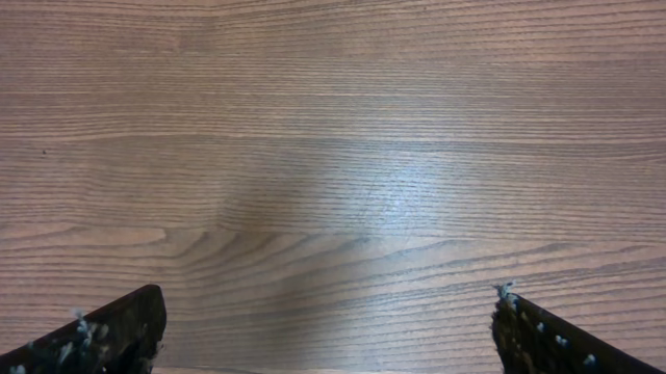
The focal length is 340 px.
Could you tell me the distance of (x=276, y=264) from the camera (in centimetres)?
30.9

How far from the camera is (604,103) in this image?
12.87 inches

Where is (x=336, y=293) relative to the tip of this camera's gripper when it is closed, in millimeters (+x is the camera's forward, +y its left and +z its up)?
(212, -3, -63)

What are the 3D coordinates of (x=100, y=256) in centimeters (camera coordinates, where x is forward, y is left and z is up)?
(30.8, 21.5, -6.3)

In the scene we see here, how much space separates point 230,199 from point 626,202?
1.228ft

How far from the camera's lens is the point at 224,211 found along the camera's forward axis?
0.31m

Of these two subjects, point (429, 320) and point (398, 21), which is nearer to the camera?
point (429, 320)

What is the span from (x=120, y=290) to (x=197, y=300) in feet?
0.23

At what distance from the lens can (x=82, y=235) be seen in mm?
310

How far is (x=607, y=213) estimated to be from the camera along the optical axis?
1.038 feet

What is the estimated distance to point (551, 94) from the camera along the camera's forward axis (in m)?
0.33

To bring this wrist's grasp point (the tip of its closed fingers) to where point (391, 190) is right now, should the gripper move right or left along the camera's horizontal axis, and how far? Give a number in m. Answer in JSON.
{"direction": "right", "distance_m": 0.055}

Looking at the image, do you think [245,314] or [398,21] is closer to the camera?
[245,314]

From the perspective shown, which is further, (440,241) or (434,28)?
(434,28)

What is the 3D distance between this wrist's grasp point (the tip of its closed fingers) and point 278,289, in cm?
22.5

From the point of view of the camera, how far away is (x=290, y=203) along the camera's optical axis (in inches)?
12.40

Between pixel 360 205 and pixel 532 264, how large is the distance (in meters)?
0.17

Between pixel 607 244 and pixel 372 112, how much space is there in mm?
253

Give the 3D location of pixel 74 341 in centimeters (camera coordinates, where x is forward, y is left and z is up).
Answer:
(6.3, 4.9, -2.9)

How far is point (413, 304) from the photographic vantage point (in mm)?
307

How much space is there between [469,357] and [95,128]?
1.343ft

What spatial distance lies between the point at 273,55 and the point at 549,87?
0.27 metres

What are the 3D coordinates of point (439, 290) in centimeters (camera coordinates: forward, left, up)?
(30.8, -9.6, -9.4)

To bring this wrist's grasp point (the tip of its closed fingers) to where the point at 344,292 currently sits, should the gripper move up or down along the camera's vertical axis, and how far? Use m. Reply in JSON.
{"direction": "down", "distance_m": 0.062}

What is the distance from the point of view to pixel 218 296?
0.31 m
